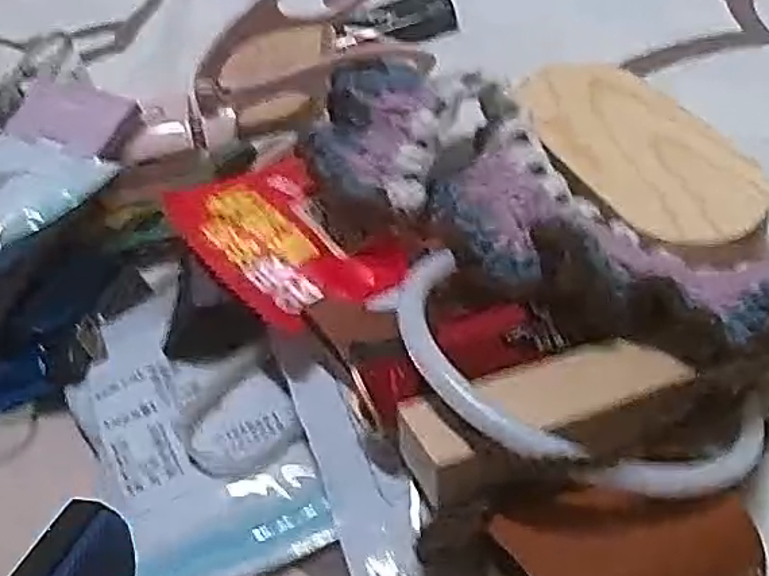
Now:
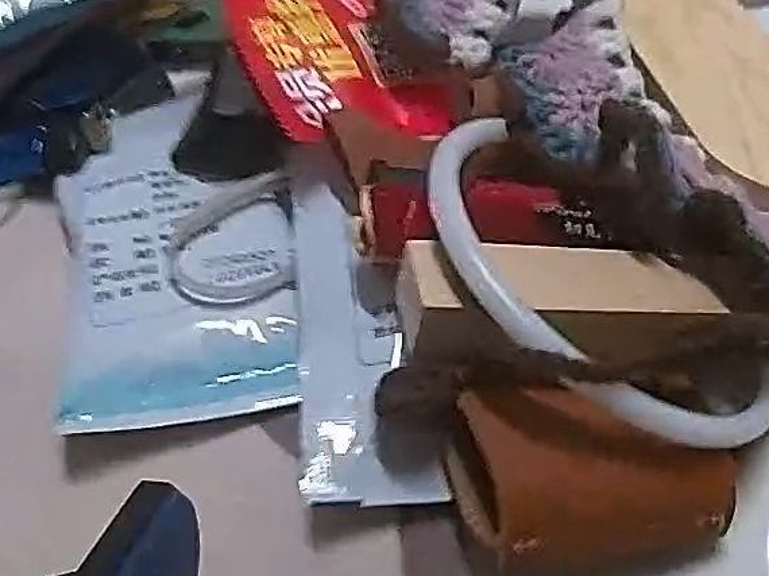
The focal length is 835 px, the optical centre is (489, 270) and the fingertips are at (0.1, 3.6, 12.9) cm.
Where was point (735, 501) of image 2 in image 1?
[760, 539]
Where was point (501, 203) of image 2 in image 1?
[470, 339]
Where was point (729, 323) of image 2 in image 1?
[698, 385]
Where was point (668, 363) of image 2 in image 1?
[657, 439]
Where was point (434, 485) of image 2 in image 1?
out of view
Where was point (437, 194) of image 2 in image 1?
[411, 338]
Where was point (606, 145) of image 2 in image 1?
[545, 261]
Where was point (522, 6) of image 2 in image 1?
[442, 139]
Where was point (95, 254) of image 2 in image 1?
[117, 452]
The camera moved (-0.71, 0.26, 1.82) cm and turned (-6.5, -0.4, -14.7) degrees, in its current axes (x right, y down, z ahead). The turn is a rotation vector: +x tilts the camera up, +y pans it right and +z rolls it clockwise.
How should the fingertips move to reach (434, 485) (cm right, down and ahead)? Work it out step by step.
Match in image 1: out of view, so can't triangulate
Depth: about 13.5 cm
Right of the camera = (x - centre x) * depth / focal length = (434 - 489) * 13.5 / 835 = -0.9 cm
Down from the camera = (y - centre y) * depth / focal length = (485 - 270) * 13.5 / 835 = 3.5 cm
Offset = (right, down, depth) - fingertips = (-0.9, 3.5, 13.5) - (0.1, 3.6, 12.9) = (-1.0, -0.1, 0.6) cm
Between the fingers? maybe
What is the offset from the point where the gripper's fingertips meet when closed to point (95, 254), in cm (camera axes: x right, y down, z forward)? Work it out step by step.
Match in image 1: (117, 452)
Lens distortion: too large to triangulate
Depth: about 16.3 cm
Right of the camera: about -8.4 cm
Down from the camera: about -0.3 cm
Offset = (right, down, depth) - fingertips = (-8.4, -0.3, 16.3) - (0.1, 3.6, 12.9) = (-8.5, -3.9, 3.4) cm
Between the fingers? no
